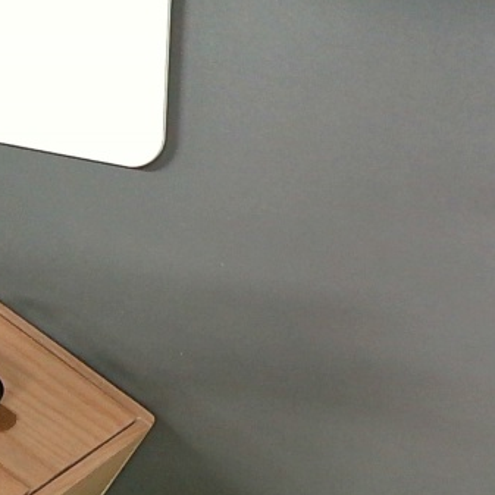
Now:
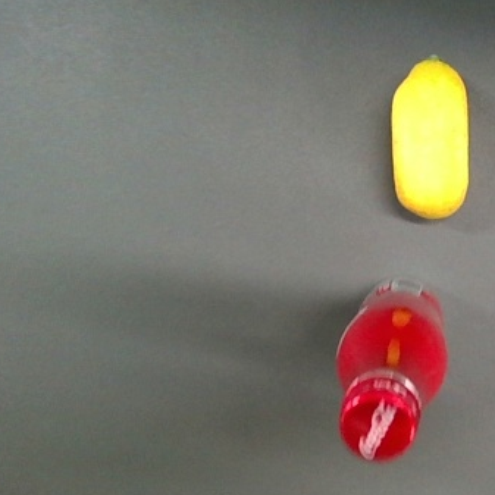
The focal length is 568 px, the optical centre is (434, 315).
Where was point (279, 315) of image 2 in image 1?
out of view
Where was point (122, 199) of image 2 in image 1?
[433, 92]
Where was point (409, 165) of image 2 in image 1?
out of view
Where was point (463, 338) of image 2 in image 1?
out of view
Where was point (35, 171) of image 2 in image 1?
[377, 74]
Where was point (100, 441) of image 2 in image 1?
[405, 262]
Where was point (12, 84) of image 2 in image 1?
[367, 16]
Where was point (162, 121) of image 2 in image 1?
[463, 37]
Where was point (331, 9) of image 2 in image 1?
out of view
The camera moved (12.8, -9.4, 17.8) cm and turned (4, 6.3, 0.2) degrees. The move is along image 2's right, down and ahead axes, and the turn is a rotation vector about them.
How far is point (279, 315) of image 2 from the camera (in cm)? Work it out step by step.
Match in image 1: out of view, so can't triangulate
Depth by eye ~ 35.1 cm
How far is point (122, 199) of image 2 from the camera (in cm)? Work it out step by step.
Match in image 1: (433, 92)
Lens distortion: small
Without the rotation = (433, 92) rotated by (-4, -6.3, -0.2) degrees = (370, 136)
Shift in x = 370 - 122 = 248 px
Pixels from centre = 370 - 434 = -64 px
Depth = (focal length * move right - pixels from centre * move ahead) / shift = (568 * 12.8 - (-64) * 17.8) / 248 = (7270.4 - (-1139.2)) / 248 = 8409.6 / 248 = 33.9 cm
